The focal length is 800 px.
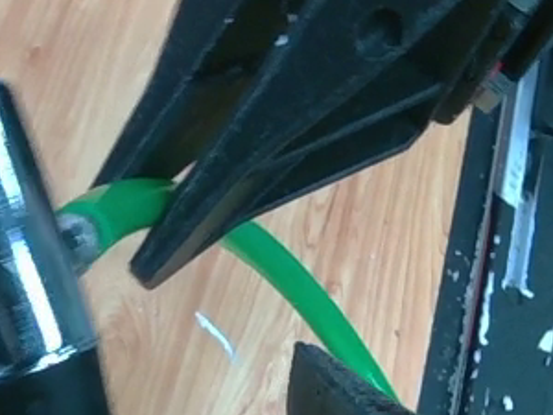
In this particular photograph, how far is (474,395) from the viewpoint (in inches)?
17.42

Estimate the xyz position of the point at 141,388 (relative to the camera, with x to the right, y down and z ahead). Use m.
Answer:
(-0.070, 0.093, 0.402)

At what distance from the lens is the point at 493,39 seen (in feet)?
0.554

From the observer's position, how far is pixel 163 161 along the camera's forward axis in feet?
0.590

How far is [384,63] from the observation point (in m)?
0.147

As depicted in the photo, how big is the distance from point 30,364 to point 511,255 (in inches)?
16.36

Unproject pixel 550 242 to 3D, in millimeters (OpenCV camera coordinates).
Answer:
(151, 21, 487)

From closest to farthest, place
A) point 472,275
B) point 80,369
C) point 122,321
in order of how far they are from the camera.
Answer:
1. point 80,369
2. point 122,321
3. point 472,275

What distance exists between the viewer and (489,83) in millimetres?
190

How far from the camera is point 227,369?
0.416m

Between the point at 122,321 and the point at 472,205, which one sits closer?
the point at 122,321

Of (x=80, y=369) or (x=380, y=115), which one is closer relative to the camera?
(x=80, y=369)

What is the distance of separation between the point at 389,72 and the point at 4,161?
0.091 m

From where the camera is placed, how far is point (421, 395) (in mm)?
437

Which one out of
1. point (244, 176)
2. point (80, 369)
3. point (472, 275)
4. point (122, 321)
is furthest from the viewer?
point (472, 275)

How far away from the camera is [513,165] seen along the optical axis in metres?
0.505

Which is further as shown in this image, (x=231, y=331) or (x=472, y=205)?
(x=472, y=205)

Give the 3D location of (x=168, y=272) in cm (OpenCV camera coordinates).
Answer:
(-2.6, 1.5, 18.8)

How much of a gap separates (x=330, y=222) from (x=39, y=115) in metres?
0.177

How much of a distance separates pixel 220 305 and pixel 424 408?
11.9 centimetres

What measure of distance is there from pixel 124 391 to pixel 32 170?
31.3cm

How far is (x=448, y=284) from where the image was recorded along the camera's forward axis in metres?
0.465

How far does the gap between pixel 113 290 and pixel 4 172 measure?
1.068 ft
